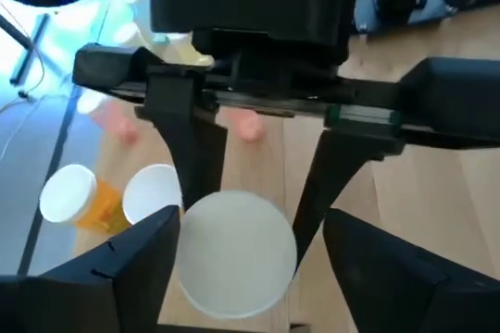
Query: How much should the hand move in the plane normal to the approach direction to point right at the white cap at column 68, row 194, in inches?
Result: 5.2 inches to the left, then 1.6 inches down
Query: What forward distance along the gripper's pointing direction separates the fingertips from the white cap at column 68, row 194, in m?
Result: 0.114 meters
